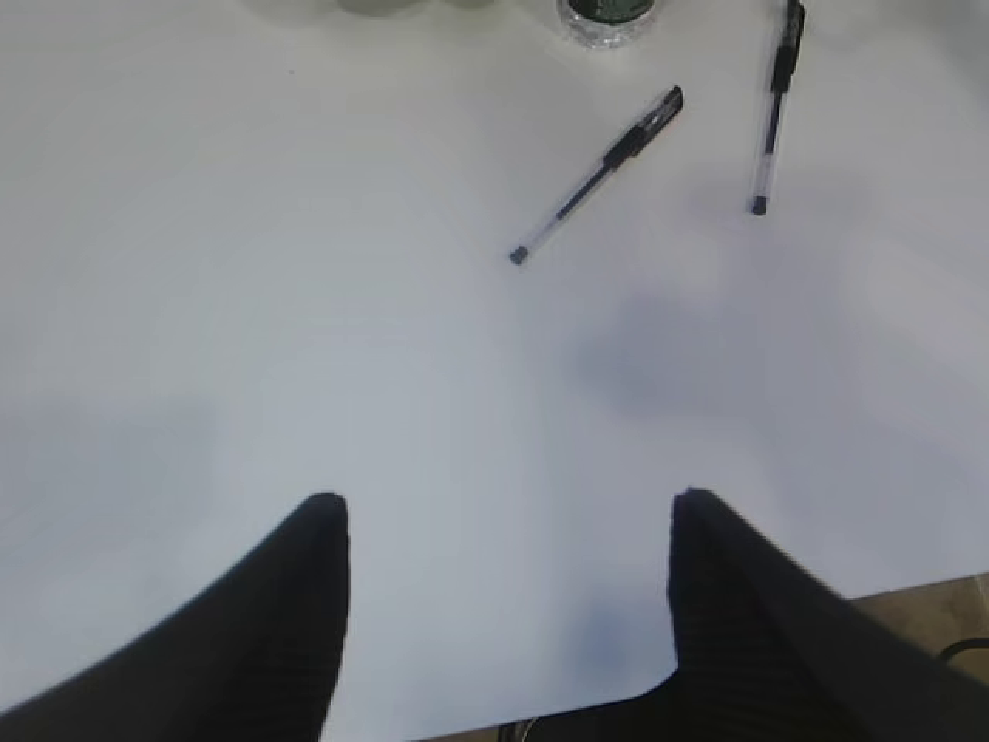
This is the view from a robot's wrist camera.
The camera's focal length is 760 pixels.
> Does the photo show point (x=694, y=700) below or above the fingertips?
In the photo, point (x=694, y=700) is below the fingertips.
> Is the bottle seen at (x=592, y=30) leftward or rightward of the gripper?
Horizontally, the bottle seen at (x=592, y=30) is offset from the gripper to the right.
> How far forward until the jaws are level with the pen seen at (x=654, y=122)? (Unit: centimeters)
Depth-wise, along the approach, the pen seen at (x=654, y=122) lies in front of the fingers by 37.1 centimeters.
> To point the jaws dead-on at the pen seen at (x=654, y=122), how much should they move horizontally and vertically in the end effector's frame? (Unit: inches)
In the end effector's frame, pointing the fingers straight at the pen seen at (x=654, y=122) calls for a shift of 3.5 inches to the right and 1.3 inches up.
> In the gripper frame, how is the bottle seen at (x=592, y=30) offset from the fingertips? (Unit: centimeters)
The TCP reaches the bottle seen at (x=592, y=30) after a tool-frame translation of 5.3 centimeters to the right, 8.5 centimeters up and 39.3 centimeters forward.
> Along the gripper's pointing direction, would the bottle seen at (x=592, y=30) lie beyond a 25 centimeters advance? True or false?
true
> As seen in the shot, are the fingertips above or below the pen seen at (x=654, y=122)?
In the shot, the fingertips are below the pen seen at (x=654, y=122).
